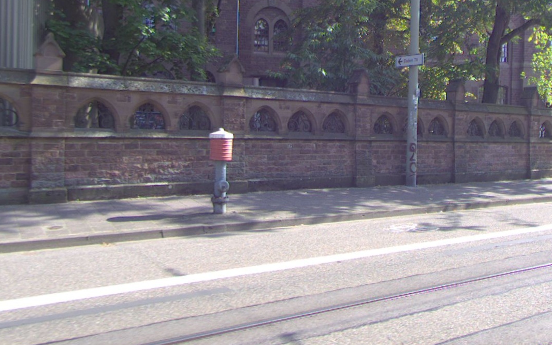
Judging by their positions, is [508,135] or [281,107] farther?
[508,135]

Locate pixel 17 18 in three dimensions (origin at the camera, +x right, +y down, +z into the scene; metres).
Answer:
(-5.03, -2.91, 10.23)

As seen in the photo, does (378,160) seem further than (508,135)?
No

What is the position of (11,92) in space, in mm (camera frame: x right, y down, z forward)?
(-4424, -1308, 8883)

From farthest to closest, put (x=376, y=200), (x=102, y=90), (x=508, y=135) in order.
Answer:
(x=508, y=135)
(x=376, y=200)
(x=102, y=90)

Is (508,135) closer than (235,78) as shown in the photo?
No

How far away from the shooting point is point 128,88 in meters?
9.83

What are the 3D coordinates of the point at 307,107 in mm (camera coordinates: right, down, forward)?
(764, -1464, 11836)

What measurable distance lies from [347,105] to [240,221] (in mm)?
5265

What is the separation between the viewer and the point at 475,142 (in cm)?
1476

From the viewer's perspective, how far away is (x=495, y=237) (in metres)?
7.26

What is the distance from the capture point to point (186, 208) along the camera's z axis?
29.1ft

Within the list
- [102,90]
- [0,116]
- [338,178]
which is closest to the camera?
[0,116]

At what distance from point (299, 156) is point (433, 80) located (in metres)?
9.93

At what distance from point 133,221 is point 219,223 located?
4.23 feet

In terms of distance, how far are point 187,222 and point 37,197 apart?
3.00 metres

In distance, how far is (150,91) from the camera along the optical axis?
33.0ft

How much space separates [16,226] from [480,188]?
10.2 m

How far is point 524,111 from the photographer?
1575cm

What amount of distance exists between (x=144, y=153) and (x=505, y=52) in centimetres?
3031

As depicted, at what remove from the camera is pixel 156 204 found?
9232 millimetres

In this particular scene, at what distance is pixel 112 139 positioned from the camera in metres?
9.74

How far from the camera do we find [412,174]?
13509mm
